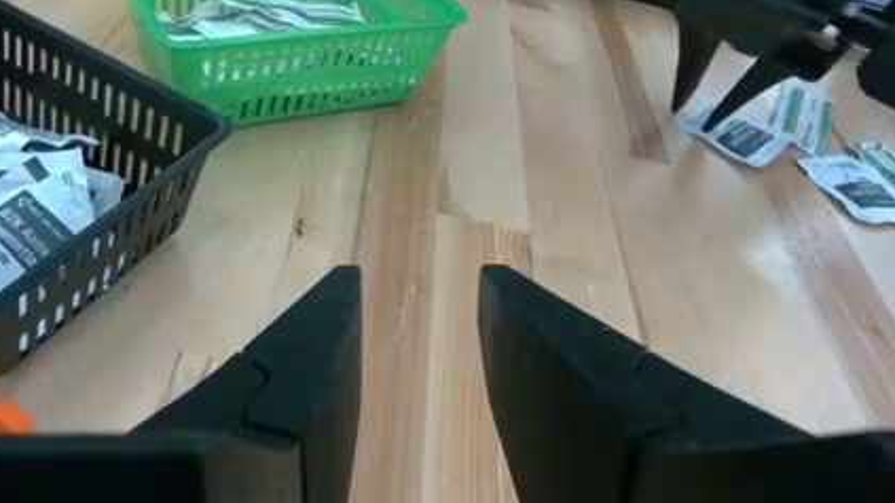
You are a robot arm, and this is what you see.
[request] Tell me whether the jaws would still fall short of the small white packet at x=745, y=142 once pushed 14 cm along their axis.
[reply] Yes.
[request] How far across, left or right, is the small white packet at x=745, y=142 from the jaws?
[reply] Right by 22.2 cm.
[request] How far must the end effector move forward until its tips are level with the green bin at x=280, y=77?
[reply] 22.0 cm.
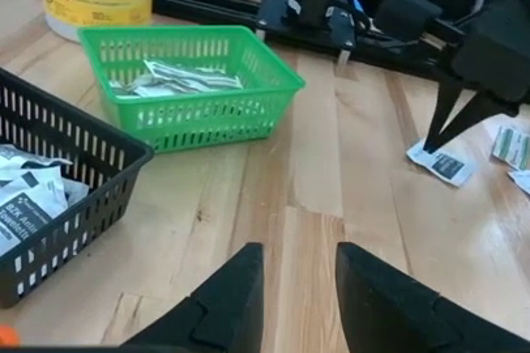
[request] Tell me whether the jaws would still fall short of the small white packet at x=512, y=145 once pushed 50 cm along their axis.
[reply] No.
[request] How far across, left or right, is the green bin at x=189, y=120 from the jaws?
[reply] Left by 6.6 cm.
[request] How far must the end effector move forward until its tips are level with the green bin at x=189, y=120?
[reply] 21.7 cm.
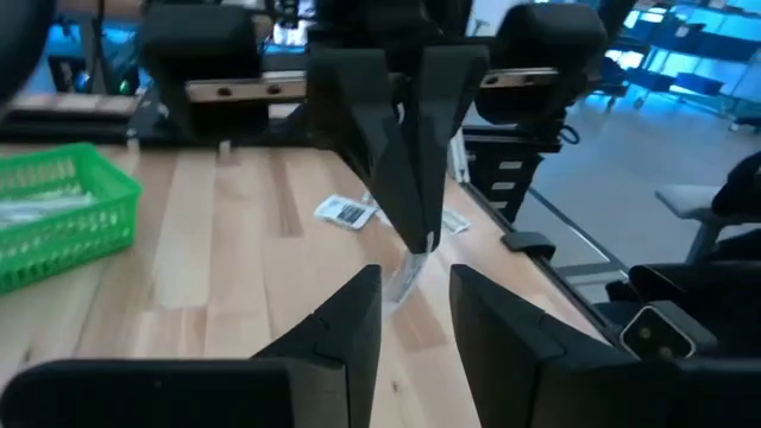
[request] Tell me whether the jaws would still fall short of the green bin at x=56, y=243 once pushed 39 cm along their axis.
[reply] No.
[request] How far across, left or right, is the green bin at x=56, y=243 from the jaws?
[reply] Left by 25.7 cm.
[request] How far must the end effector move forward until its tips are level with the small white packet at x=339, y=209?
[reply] 32.2 cm.
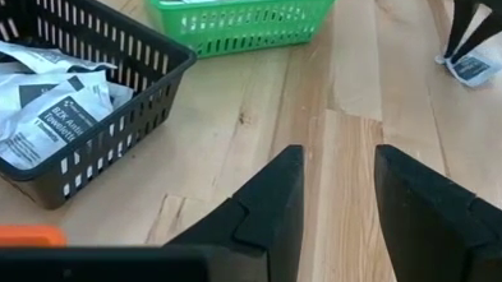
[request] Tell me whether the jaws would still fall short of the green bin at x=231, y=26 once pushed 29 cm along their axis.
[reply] No.
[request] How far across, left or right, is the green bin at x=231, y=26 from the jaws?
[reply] Left by 6.6 cm.
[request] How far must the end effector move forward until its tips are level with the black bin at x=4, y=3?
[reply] 18.7 cm.
